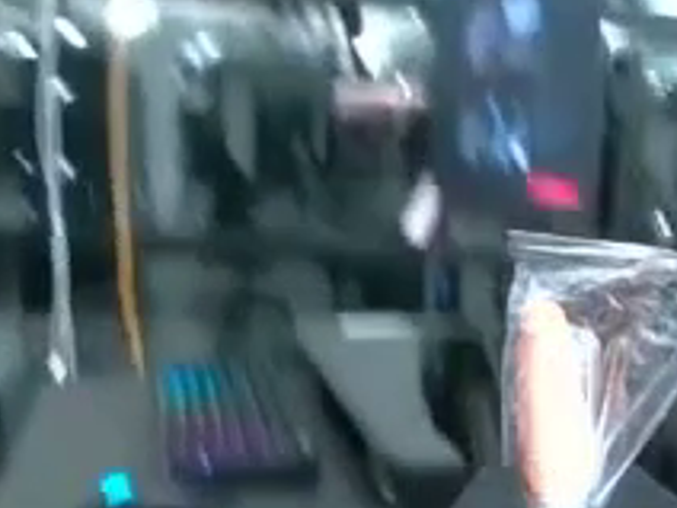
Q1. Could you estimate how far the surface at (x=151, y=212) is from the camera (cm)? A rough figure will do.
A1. 361 centimeters

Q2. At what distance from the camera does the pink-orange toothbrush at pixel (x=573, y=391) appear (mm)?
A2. 110 millimeters

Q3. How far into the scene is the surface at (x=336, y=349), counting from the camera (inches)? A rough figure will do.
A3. 50 inches

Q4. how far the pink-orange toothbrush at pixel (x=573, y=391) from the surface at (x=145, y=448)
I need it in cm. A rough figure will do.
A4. 100 centimeters

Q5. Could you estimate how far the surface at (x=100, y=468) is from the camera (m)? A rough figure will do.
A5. 1.03 meters

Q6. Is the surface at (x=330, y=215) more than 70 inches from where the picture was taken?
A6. yes

